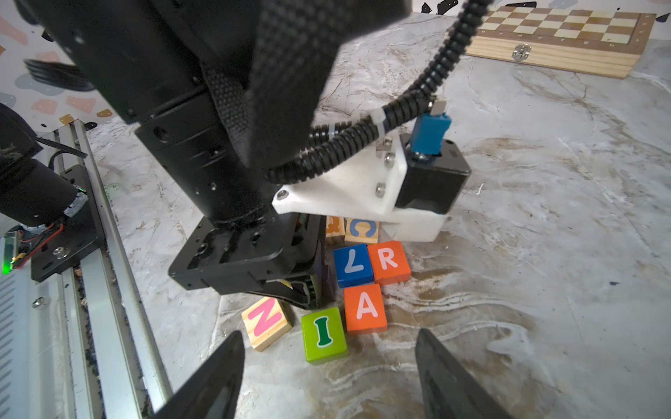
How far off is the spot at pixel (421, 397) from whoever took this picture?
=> about 15.2 centimetres
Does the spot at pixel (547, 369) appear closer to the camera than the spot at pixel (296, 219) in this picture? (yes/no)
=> no
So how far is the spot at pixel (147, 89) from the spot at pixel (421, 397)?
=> about 20.9 centimetres
